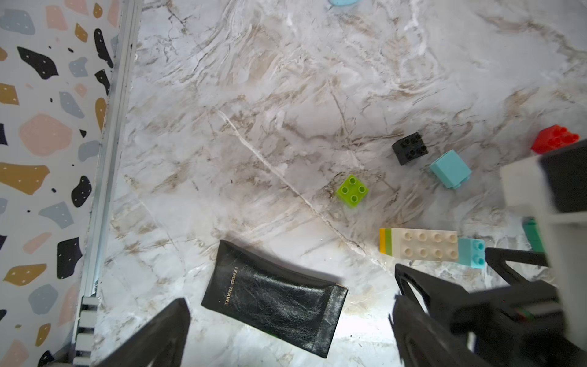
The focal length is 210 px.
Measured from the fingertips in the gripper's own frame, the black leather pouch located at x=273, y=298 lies 0.021m to the left, 0.144m down and 0.113m forward.
